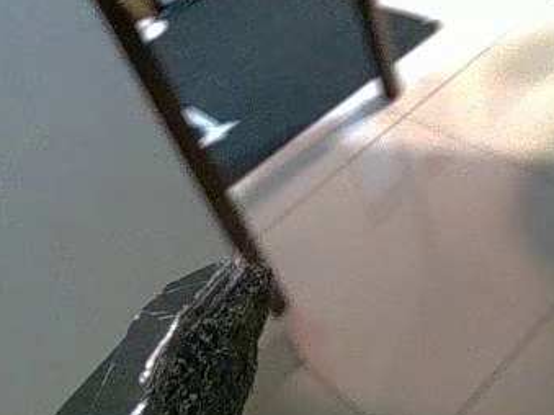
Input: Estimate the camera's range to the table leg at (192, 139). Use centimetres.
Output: About 94.4 centimetres.
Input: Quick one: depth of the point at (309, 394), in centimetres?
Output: About 100.4 centimetres.
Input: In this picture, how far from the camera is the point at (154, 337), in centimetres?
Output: About 8.5 centimetres.
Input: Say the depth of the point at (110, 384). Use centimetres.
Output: About 7.9 centimetres.
